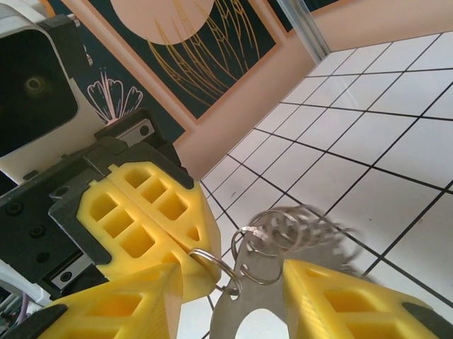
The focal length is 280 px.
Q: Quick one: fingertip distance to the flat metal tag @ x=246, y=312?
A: 30.0 centimeters
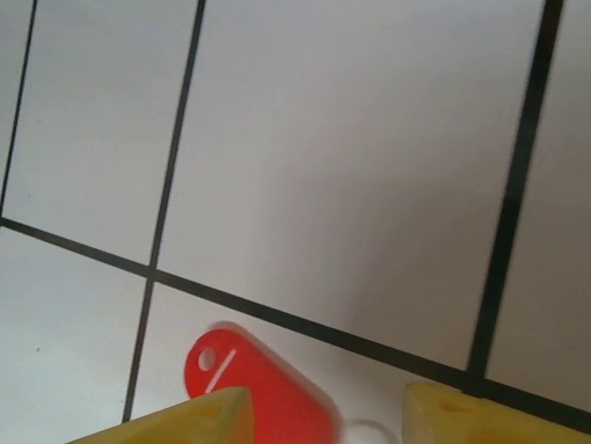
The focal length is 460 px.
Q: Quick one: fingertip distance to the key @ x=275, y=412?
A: 2.8 centimeters
